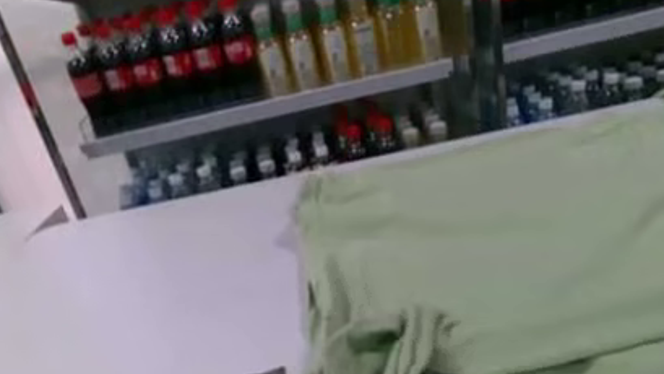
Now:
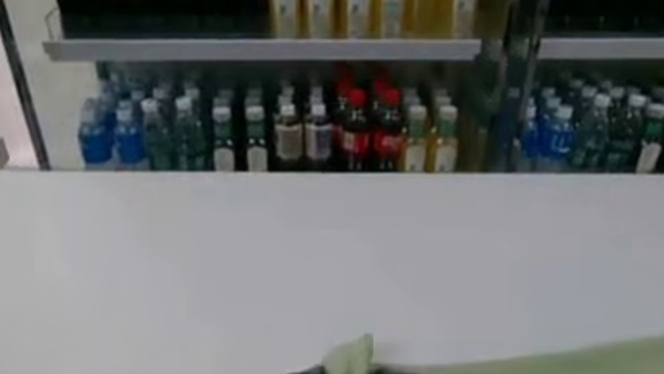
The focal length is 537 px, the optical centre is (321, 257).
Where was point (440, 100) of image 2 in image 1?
[429, 118]
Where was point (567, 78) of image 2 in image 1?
[544, 74]
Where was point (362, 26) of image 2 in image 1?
[344, 71]
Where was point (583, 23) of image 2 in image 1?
[541, 22]
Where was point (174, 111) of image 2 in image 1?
[197, 179]
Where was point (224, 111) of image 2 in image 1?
[240, 170]
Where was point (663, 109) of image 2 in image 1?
[639, 80]
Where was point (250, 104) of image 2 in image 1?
[262, 160]
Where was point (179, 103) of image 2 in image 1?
[200, 171]
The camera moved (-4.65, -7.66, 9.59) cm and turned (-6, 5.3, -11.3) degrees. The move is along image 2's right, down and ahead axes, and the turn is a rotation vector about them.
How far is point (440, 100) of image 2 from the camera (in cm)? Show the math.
In image 1: (429, 118)
Lens distortion: small
Without the rotation = (429, 118) rotated by (6, -5.3, 11.3) degrees = (412, 79)
Disparity in x = 412 - 440 = -28 px
Pixels from centre = 412 - 321 = 91 px
Depth = (focal length · move right - pixels from centre · move ahead) / disparity = (537 · (-4.65) - 91 · 9.59) / (-28) = (-2497.05 - 872.69) / (-28) = -3369.74 / (-28) = 120.3 cm
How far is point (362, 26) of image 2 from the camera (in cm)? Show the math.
In image 1: (344, 71)
Lens distortion: small
Without the rotation = (344, 71) rotated by (6, -5.3, 11.3) degrees = (338, 10)
Disparity in x = 338 - 362 = -24 px
Pixels from centre = 338 - 321 = 17 px
Depth = (focal length · move right - pixels from centre · move ahead) / disparity = (537 · (-4.65) - 17 · 9.59) / (-24) = (-2497.05 - 163.03) / (-24) = -2660.08 / (-24) = 110.8 cm
